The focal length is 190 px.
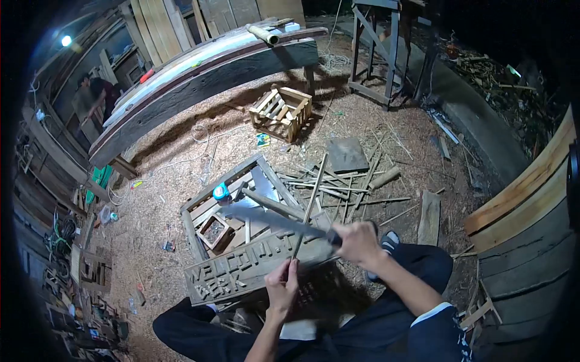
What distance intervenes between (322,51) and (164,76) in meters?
1.739

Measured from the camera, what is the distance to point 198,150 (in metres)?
1.244

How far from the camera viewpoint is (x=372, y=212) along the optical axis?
919 millimetres

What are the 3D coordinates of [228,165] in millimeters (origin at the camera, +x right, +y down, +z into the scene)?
(-446, -133, 1147)

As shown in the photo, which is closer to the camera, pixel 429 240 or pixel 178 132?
pixel 429 240

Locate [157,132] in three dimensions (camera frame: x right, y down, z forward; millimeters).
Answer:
(-1296, -505, 1324)

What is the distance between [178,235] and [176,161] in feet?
2.026

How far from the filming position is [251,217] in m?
0.585

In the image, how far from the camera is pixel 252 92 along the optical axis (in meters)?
1.325

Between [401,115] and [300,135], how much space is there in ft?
2.647

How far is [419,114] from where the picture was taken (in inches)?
47.20

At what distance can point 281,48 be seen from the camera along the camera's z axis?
34.78 inches

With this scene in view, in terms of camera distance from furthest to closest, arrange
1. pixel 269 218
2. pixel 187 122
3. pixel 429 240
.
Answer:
pixel 187 122 → pixel 429 240 → pixel 269 218

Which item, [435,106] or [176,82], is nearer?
[176,82]

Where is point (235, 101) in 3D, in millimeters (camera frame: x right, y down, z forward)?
(-486, -677, 1318)

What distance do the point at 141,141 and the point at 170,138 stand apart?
0.390 metres

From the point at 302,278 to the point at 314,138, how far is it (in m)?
0.840

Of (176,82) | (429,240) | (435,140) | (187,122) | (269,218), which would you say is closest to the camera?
(269,218)

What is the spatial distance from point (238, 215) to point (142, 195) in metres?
1.261

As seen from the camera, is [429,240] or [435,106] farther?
[435,106]

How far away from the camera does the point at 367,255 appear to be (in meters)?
0.335

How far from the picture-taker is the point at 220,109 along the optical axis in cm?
132.4

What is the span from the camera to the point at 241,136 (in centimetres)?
124.3
